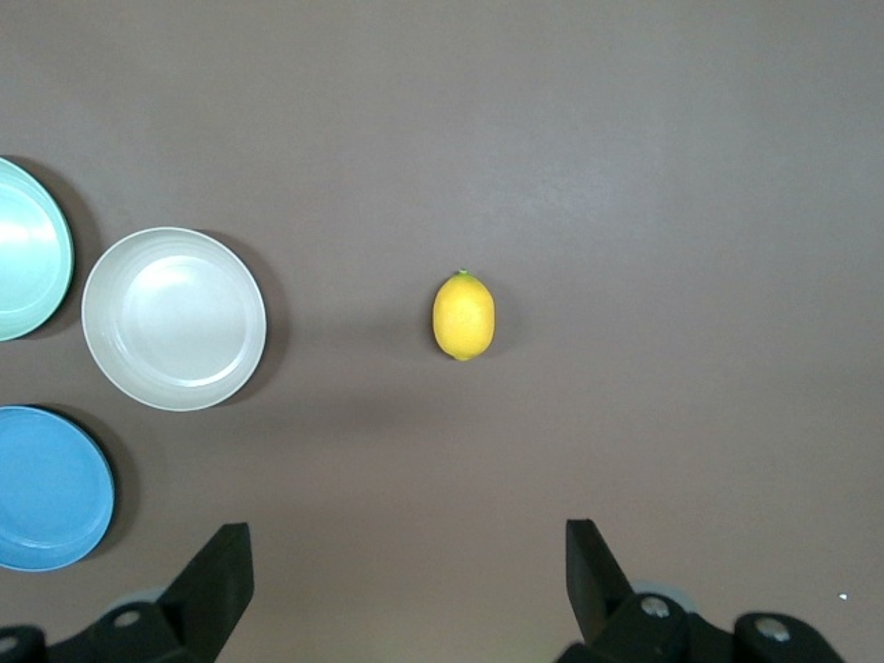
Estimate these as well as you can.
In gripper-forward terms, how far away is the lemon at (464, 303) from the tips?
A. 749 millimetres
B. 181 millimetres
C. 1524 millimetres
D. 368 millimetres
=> D
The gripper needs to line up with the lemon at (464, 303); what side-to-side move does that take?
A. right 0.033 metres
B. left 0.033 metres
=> A
